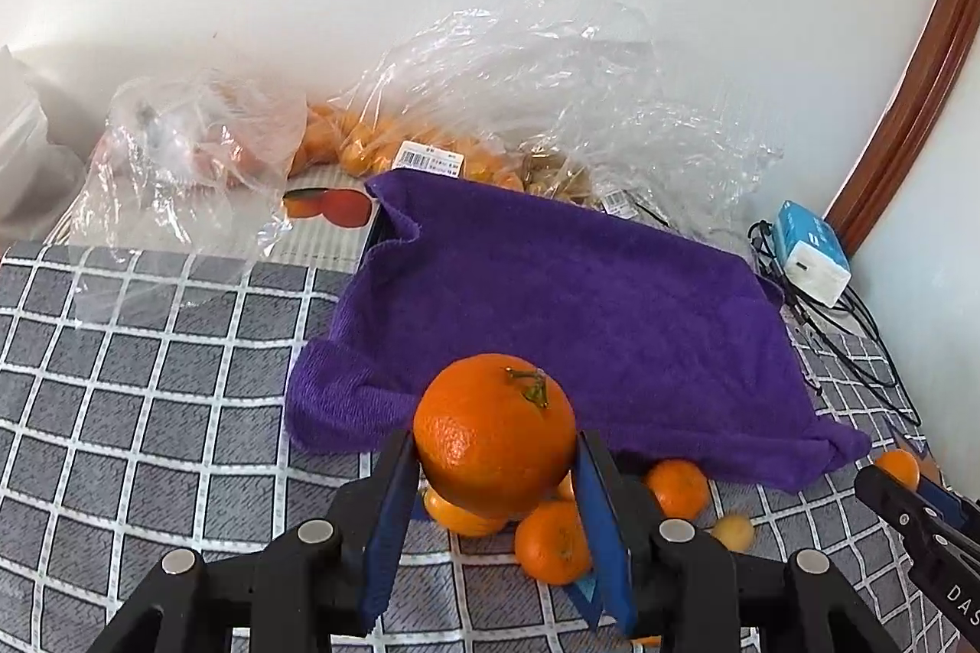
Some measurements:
the stemmed orange seen at [495, 434] real width - 4.0 centimeters
the stemmed orange seen at [495, 434] camera distance - 10.4 centimeters
